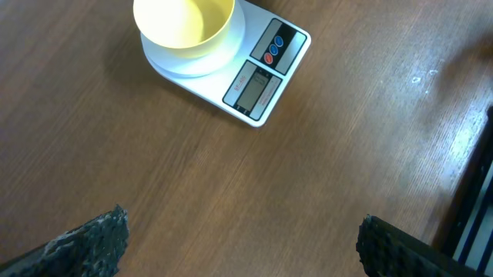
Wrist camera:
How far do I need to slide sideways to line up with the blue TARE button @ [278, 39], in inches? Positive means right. 1.7
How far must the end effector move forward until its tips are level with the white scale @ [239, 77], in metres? 0.262
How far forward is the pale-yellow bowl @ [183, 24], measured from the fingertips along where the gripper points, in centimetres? 29.2
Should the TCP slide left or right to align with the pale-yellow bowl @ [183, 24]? left
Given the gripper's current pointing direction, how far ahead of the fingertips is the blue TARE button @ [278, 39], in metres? 0.296
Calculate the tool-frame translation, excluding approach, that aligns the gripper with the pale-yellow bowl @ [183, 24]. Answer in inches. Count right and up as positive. (-3.3, 2.5)
